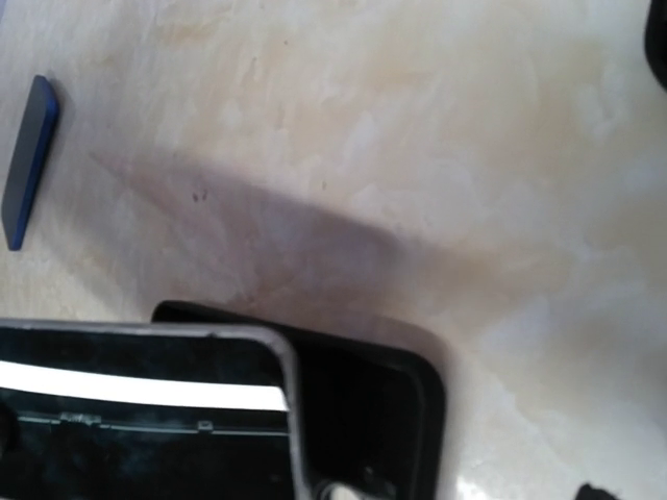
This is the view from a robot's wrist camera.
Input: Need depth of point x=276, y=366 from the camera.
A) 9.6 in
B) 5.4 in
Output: B
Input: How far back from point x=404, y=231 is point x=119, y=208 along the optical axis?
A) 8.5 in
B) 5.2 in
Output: B
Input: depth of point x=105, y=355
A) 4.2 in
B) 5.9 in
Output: B
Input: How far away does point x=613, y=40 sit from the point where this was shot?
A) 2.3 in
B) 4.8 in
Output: B
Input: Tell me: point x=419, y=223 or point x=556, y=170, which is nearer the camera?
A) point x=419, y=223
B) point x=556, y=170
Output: B
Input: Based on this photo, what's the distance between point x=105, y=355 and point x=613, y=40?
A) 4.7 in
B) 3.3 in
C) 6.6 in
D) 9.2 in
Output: C
